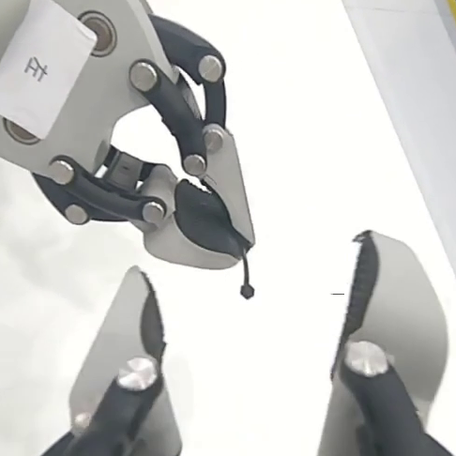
Work out how long the white sticker at 48,52 is. (Unit: mm) Answer: ~37 millimeters.
How far away does the white sticker at 48,52 sit from the point where this was shot? (Unit: mm) Answer: ~126 millimeters.
